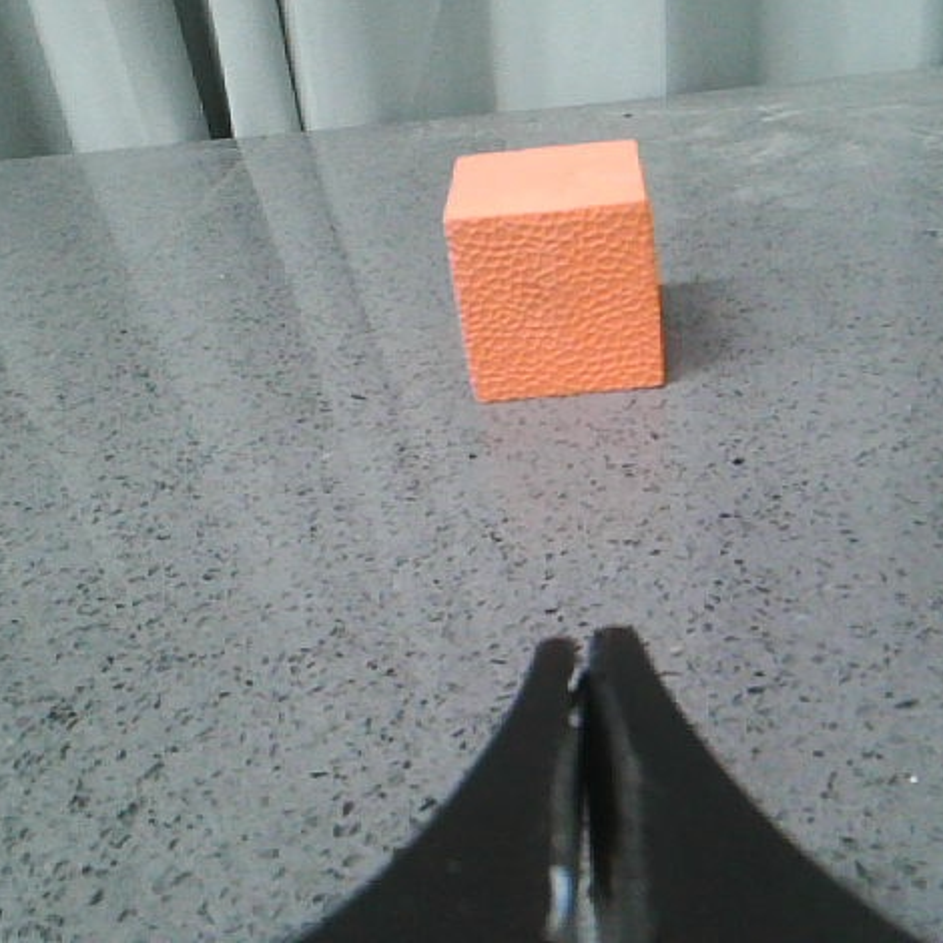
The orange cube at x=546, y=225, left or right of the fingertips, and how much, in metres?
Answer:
left: 0.012 metres
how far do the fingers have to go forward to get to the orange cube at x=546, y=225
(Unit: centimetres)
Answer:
18.0 centimetres
